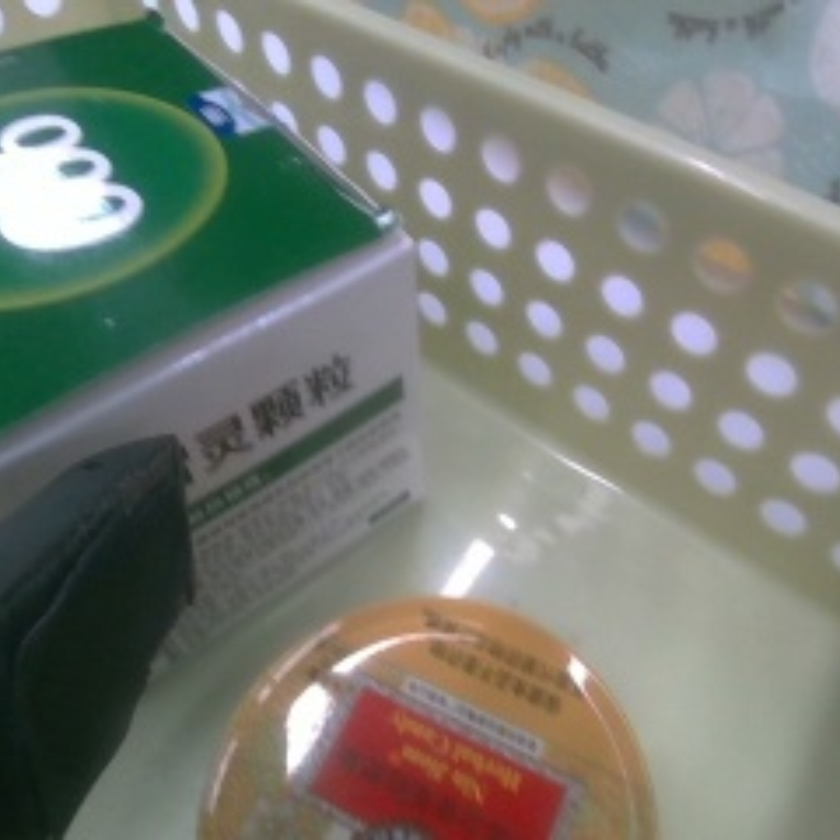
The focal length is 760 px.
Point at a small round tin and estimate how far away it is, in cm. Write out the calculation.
Location: (435, 750)
Endpoints: (236, 719), (624, 719)
Apparent size = 624 - 236 = 388 px
Physical size ~ 6.3 cm
Distance = focal length * physical size / apparent size = 760 * 6.3 / 388 = 12.3 cm
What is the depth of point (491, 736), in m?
0.12
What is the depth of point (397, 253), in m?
0.11
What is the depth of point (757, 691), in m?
0.15
